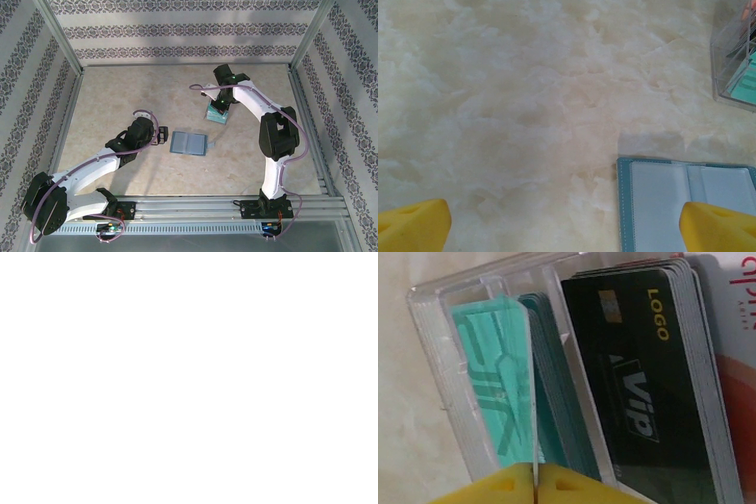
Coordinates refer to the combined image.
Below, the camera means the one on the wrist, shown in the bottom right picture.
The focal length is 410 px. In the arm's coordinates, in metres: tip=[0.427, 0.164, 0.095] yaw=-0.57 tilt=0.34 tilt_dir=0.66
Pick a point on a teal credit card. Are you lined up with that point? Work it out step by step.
Teal credit card: pixel (497, 379)
Where the gripper would land: (515, 420)
Offset right in the picture ≈ -0.006 m
Offset up in the picture ≈ 0.013 m
Picture right, in the arm's axes = (cos(yaw), sin(yaw)) = (cos(-0.57), sin(-0.57)) = (0.842, -0.540)
Picture up, in the arm's axes = (-sin(yaw), cos(yaw)) = (0.540, 0.842)
Move = offset right × picture right + offset up × picture up = -0.006 × (0.842, -0.540) + 0.013 × (0.540, 0.842) = (0.002, 0.014) m
New position = tip + move = (0.427, 0.164) + (0.002, 0.014) = (0.429, 0.178) m
Length of the move = √(0.002² + 0.014²) = 0.014 m
Lined up (within 0.02 m)? 0.014 < 0.02, so yes
